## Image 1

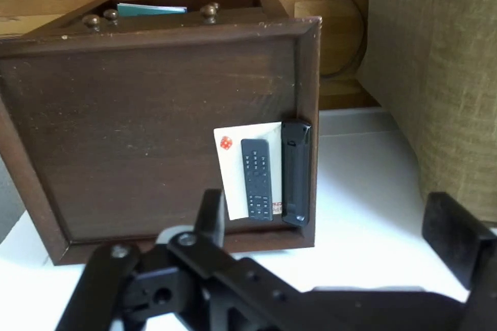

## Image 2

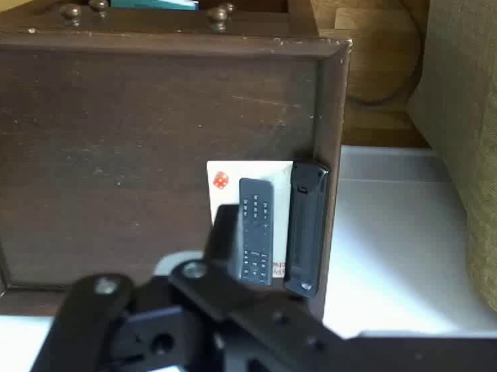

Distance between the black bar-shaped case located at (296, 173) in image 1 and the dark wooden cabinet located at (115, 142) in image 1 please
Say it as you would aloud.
thirty centimetres
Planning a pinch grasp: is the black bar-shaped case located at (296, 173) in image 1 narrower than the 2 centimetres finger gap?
no
